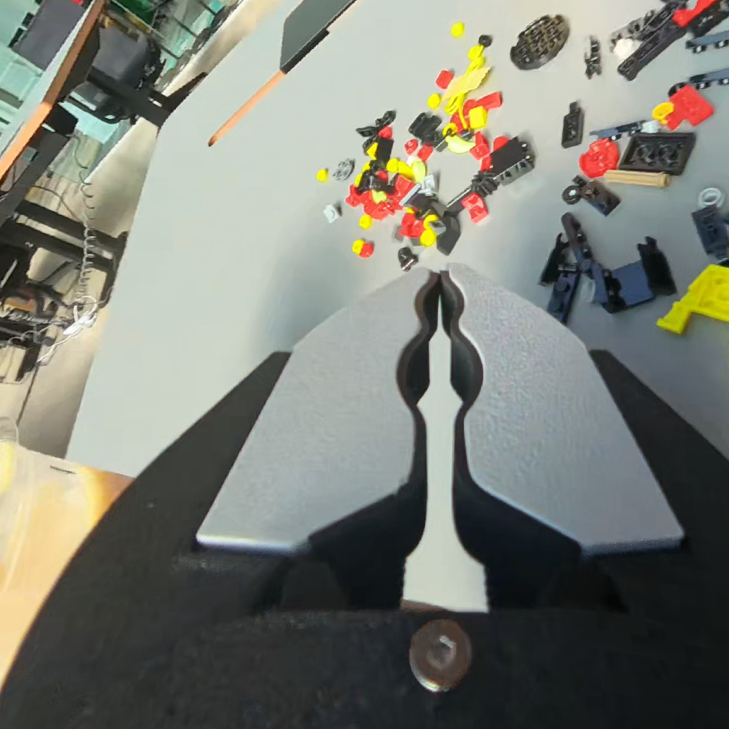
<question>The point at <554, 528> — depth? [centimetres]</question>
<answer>Somewhere near 6.4 centimetres.</answer>
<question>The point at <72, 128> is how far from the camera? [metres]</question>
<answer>Approximately 2.112 metres.</answer>
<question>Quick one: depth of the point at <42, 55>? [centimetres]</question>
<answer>Approximately 313.7 centimetres.</answer>
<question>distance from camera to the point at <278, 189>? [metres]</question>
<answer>It's about 0.393 metres away.</answer>
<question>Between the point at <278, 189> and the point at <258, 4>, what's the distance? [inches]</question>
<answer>Around 148.1 inches.</answer>
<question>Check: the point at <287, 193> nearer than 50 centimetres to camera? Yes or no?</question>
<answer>Yes.</answer>
